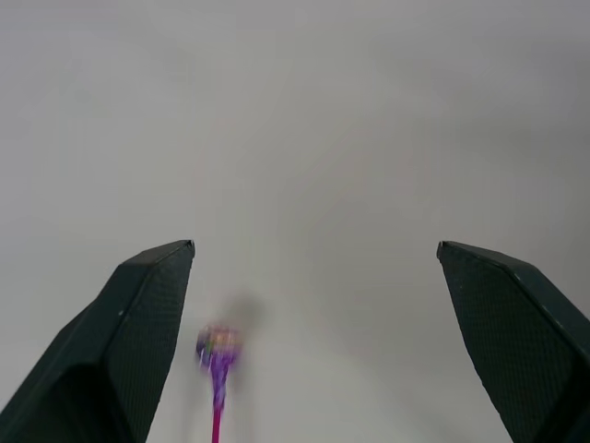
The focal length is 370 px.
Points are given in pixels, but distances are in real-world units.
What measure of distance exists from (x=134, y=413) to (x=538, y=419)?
7.3cm

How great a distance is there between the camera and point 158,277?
0.243ft

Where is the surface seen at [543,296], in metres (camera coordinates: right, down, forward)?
(0.046, 0.014, 0.065)

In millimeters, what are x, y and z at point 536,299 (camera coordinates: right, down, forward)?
(44, 14, 64)

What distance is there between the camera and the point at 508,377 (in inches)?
2.78

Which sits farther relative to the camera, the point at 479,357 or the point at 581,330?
the point at 479,357

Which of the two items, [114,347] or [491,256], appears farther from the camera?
[491,256]

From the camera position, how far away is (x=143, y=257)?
0.078 metres

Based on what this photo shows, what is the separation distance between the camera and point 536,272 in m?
0.070

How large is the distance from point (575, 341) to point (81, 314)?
0.083 metres

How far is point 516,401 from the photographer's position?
0.068 metres

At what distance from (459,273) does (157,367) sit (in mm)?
75

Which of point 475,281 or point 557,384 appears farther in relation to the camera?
point 475,281

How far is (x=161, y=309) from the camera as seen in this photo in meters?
0.077

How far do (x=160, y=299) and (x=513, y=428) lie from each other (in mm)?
76

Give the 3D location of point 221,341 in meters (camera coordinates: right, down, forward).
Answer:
(-0.035, 0.059, 0.178)

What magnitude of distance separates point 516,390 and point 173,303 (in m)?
0.075

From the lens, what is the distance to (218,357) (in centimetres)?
17.3

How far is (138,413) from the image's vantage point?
6.7 cm

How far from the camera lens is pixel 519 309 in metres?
0.067
